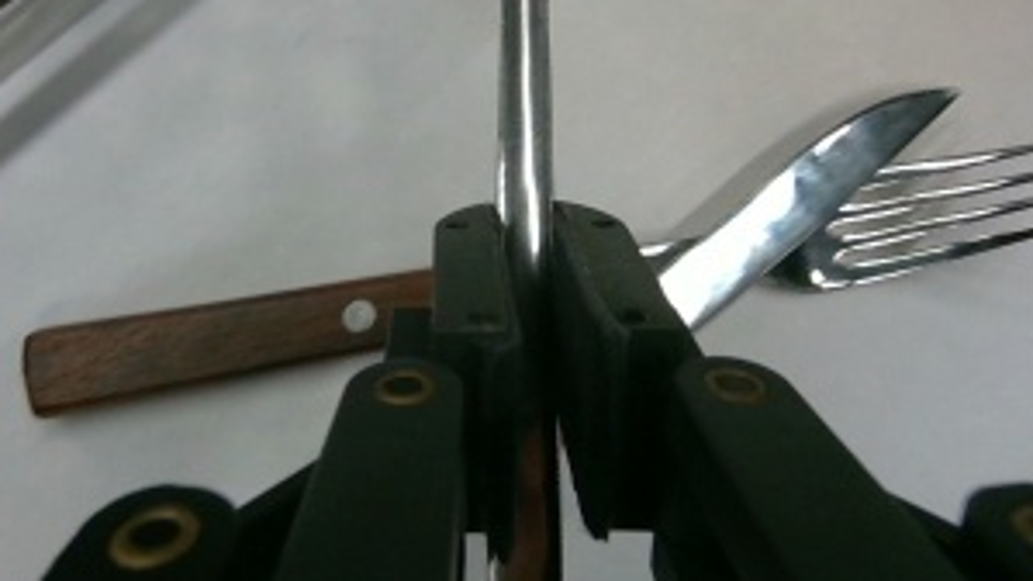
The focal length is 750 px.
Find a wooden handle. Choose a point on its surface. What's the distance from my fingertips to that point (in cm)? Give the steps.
Where the fingertips would meet: at (526, 264), depth ≈ 11.4 cm
Wooden handle: at (105, 361), depth ≈ 13.7 cm
Ahead = object depth - fingertip depth = 13.7 - 11.4 = 2.3 cm
Right of the fingertips ≈ -7.5 cm
Down from the fingertips ≈ 1.9 cm
Straight-line distance = √(ahead² + right² + down²) = √(2.3² + (-7.5)² + 1.9²) = 8.1 cm
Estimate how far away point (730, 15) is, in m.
0.171
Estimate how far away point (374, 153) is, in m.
0.157
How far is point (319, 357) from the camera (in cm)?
14.3
